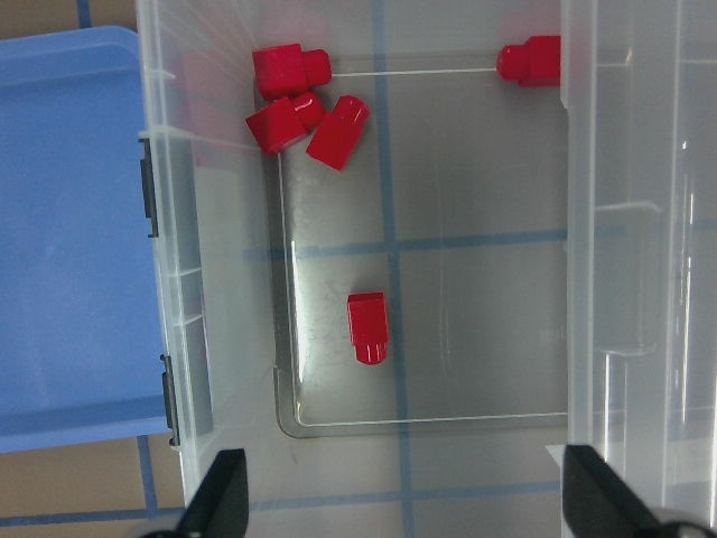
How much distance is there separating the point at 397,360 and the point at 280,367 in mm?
102

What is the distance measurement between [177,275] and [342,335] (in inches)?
7.97

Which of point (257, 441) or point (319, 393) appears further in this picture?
point (319, 393)

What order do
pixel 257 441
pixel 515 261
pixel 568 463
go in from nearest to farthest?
pixel 568 463 < pixel 257 441 < pixel 515 261

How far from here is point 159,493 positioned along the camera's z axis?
18.50 inches

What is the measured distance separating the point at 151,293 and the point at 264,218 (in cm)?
11.9

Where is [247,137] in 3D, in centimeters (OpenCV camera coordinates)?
(-9.1, -9.9, 39.7)

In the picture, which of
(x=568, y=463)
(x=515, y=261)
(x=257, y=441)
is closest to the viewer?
(x=568, y=463)

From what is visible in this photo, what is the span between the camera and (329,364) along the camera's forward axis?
1.509 feet

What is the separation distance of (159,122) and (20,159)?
0.240 meters

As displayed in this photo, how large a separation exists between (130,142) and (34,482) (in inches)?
12.42

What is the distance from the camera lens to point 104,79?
0.420 metres

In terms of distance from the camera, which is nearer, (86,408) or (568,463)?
(568,463)

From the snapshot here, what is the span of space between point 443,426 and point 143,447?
26.5 cm

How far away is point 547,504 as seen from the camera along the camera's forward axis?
1.570 ft

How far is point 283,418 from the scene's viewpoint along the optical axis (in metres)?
0.462

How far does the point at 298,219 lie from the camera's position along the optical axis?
438mm

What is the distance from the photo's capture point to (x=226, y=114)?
357 mm

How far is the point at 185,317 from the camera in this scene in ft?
0.922

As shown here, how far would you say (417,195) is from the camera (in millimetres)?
435

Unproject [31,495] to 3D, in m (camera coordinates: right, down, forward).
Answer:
(-0.303, 0.206, 0.470)

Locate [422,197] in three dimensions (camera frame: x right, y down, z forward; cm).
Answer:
(4.6, -5.8, 43.6)

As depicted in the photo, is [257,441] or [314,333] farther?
[314,333]
